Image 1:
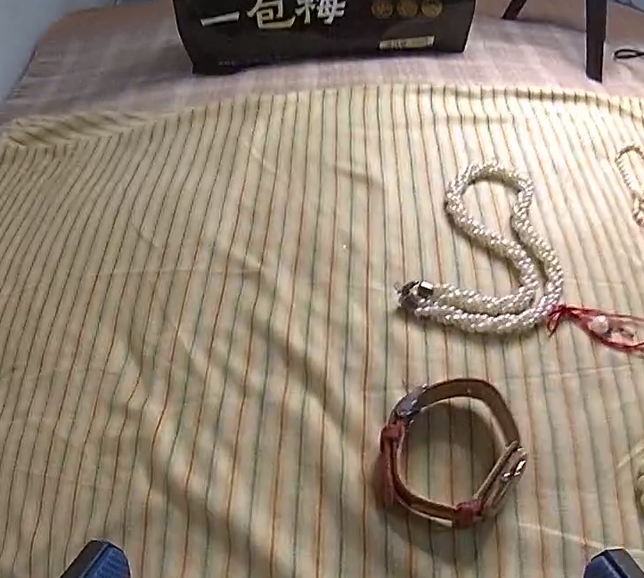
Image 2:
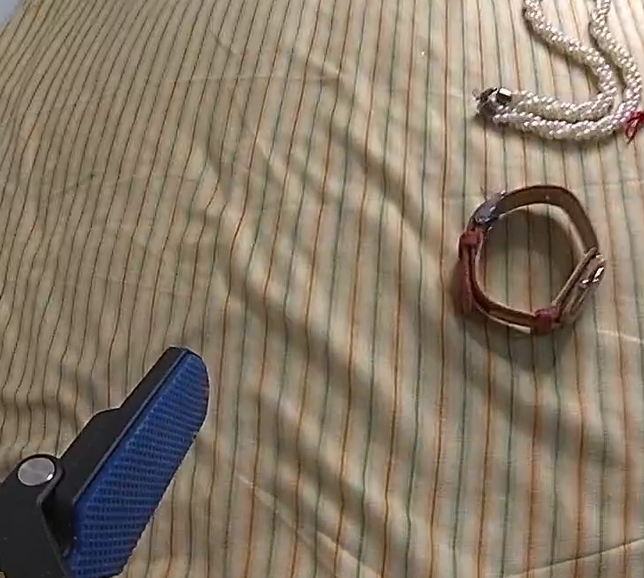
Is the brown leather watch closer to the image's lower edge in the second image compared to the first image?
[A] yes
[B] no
[B]
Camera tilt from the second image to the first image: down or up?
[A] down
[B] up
[B]
